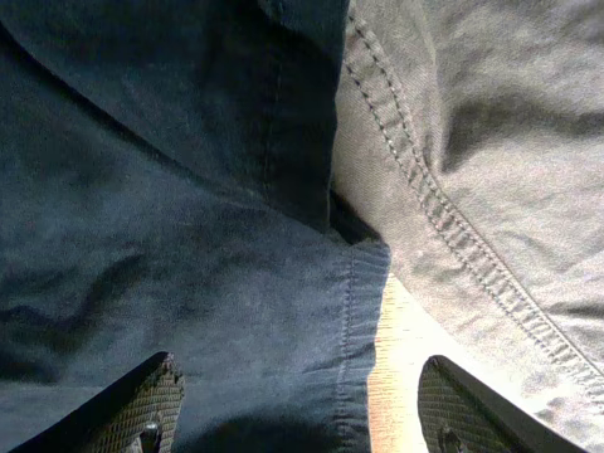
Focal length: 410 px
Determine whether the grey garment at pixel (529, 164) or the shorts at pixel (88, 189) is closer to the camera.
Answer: grey garment
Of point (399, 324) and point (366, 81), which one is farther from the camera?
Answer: point (399, 324)
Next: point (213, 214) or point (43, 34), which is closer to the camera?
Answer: point (43, 34)
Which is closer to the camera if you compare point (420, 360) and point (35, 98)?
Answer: point (35, 98)
